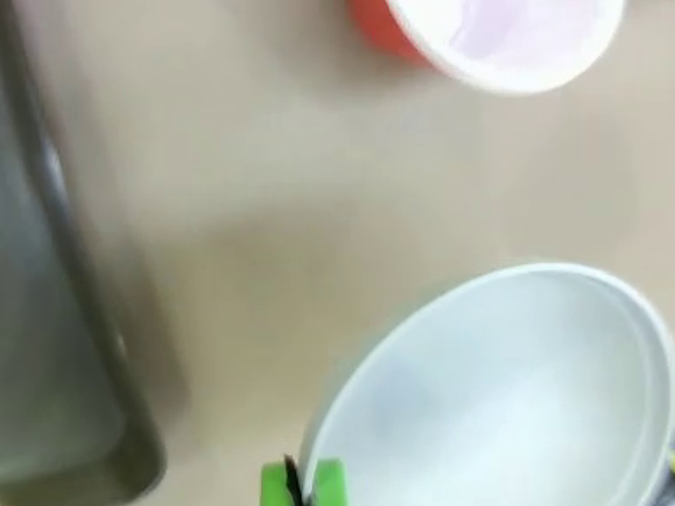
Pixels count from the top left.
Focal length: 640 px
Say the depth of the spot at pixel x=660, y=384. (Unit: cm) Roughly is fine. 17
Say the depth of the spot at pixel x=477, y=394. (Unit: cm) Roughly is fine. 16
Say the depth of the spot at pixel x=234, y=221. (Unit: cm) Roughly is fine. 30
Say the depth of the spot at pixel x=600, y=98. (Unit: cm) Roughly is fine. 34
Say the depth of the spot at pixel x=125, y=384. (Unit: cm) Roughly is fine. 29
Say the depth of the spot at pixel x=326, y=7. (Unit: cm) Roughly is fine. 29
